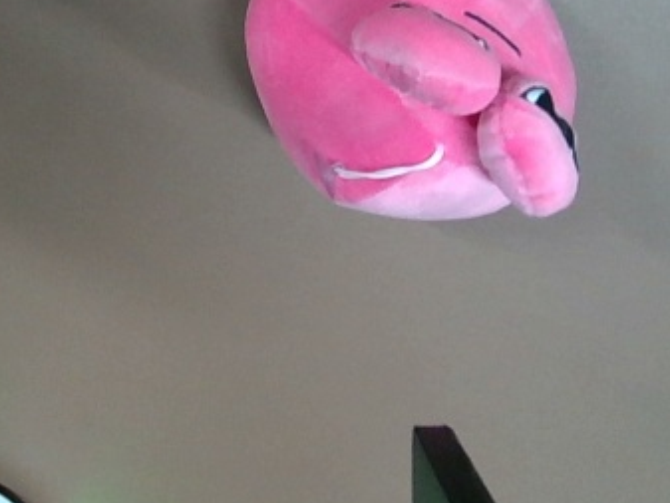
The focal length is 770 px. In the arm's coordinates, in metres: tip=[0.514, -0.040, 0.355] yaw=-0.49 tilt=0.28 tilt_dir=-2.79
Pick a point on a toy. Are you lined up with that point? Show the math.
Toy: pixel (416, 80)
Going straight down, the gripper lands at: (299, 128)
Gap right in the picture ≈ 0.052 m
Gap up in the picture ≈ 0.043 m
Picture right, in the arm's axes = (cos(yaw), sin(yaw)) = (cos(-0.49), sin(-0.49)) = (0.882, -0.471)
Picture up, in the arm's axes = (-sin(yaw), cos(yaw)) = (0.471, 0.882)
Move = gap right · picture right + gap up · picture up = 0.052 · (0.882, -0.471) + 0.043 · (0.471, 0.882) = (0.066, 0.013) m
Goal = tip + move = (0.514, -0.040) + (0.066, 0.013) = (0.580, -0.027) m
Length of the move = √(0.066² + 0.013²) = 0.067 m
Lined up (within 0.02 m)? 0.067 ≥ 0.02, so no
